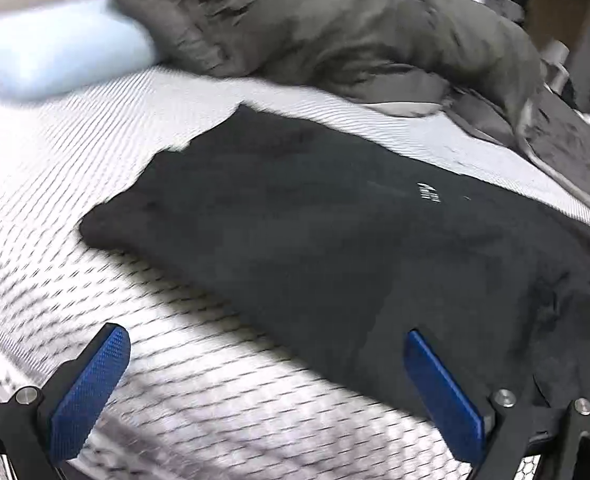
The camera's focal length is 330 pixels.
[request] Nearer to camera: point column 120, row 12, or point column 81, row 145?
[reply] Point column 81, row 145.
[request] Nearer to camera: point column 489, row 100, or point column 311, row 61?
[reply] Point column 311, row 61.
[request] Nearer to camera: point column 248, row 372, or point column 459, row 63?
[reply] Point column 248, row 372.
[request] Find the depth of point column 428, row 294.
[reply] 214 millimeters.
